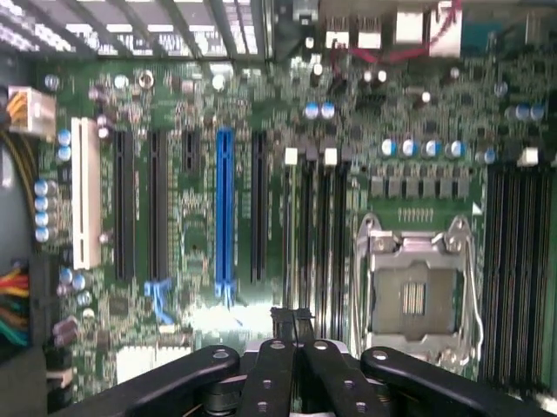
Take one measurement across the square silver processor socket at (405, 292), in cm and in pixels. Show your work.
Physical span ≈ 7.7 cm
Endpoints: (350, 290), (476, 295)
Apparent span = √((476 - 350)² + (295 - 290)²) = 126 px
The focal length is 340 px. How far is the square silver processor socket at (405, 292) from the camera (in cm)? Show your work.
Distance = focal length · physical span / apparent span = 340 · 7.7 / 126 = 20.8 cm
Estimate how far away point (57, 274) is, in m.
0.206
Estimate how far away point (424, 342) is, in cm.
21.0
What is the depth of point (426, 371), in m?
0.093
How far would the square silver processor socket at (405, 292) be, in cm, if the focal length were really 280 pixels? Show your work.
Distance = focal length · physical span / apparent span = 280 · 7.7 / 126 = 17.1 cm
